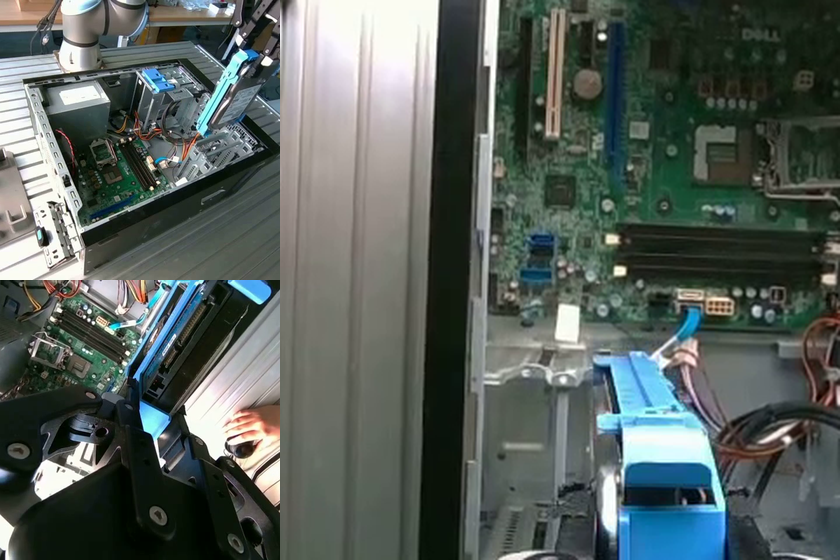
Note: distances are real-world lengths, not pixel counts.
Please compute the straight-line distance between the spot at x=758, y=92 and the spot at x=397, y=213. Reply in plain English.
Measured point to point, the spot at x=758, y=92 and the spot at x=397, y=213 are 26.4 centimeters apart.
What distance separates the spot at x=738, y=185 from the spot at x=806, y=86? Reply in plain English.
The spot at x=738, y=185 and the spot at x=806, y=86 sit about 8.1 centimeters from each other.
Tell me the distance between the spot at x=684, y=265 and the spot at x=835, y=366. Reply in plain English.
The spot at x=835, y=366 lies at a distance from the spot at x=684, y=265 of about 12.0 centimeters.
Hey, which is nearer the camera, the spot at x=605, y=361 or the spot at x=684, y=265? Reply in plain English.
Of the spot at x=605, y=361 and the spot at x=684, y=265, the lower depth value goes to the spot at x=605, y=361.
Does the spot at x=806, y=86 fall at a range of less than 26 centimeters from the camera?
Nope
I need to know if the spot at x=835, y=366 is closer than 20 centimeters to the camera.
Nope
